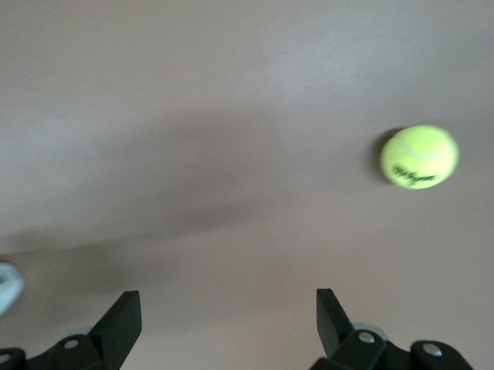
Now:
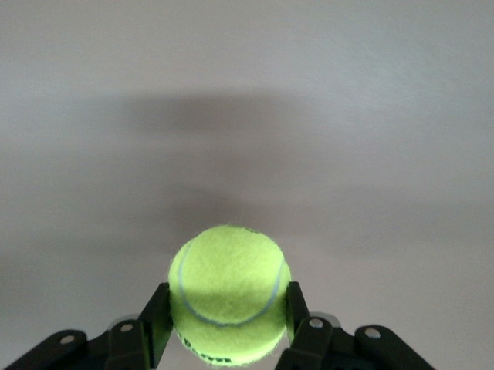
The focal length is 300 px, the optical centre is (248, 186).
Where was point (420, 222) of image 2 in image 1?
[474, 124]
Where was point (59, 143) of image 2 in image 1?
[186, 132]
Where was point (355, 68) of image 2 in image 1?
[403, 19]
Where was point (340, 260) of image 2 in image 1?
hidden
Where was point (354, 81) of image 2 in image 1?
[404, 29]
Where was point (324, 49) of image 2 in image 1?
[378, 11]
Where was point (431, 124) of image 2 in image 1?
[468, 46]
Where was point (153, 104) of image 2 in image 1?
[256, 83]
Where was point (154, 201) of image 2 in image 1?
[267, 159]
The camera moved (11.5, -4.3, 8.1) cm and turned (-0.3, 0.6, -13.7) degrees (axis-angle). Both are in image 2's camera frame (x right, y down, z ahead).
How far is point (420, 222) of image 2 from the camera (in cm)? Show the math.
Same point in image 1: (474, 124)
Lens distortion: small
With the camera's turn undone = (474, 124) rotated by (0.3, -0.6, 13.7) degrees = (478, 177)
Parallax in x = 478 - 420 = 58 px
Pixels from centre = 478 - 248 = 230 px
Depth = (focal length * move right - pixels from centre * move ahead) / parallax = (300 * 11.5 - 230 * 8.1) / 58 = (3450 - 1863) / 58 = 1587 / 58 = 27.4 cm
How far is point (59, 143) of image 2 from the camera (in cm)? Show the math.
Same point in image 1: (186, 132)
Lens distortion: small
With the camera's turn undone = (186, 132) rotated by (0.3, -0.6, 13.7) degrees = (197, 117)
Parallax in x = 197 - 59 = 138 px
Pixels from centre = 197 - 248 = -51 px
Depth = (focal length * move right - pixels from centre * move ahead) / parallax = (300 * 11.5 - (-51) * 8.1) / 138 = (3450 - (-413.1)) / 138 = 3863.1 / 138 = 28.0 cm
